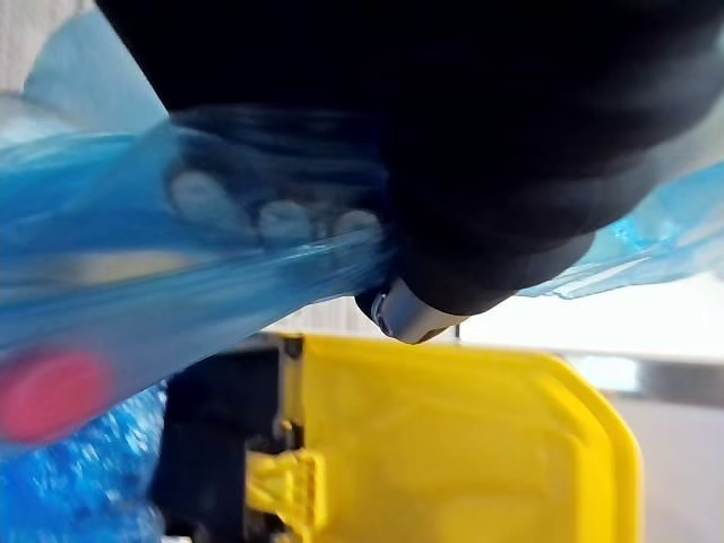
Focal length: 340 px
The point at 61,432 — depth? Use centimetres.
=> 11.4
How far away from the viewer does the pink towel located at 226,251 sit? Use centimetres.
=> Not visible.
How far does the point at 225,240 lie from the point of view of this shot? Use centimetres.
=> 9.4
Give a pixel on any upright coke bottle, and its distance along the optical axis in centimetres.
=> Not in view.
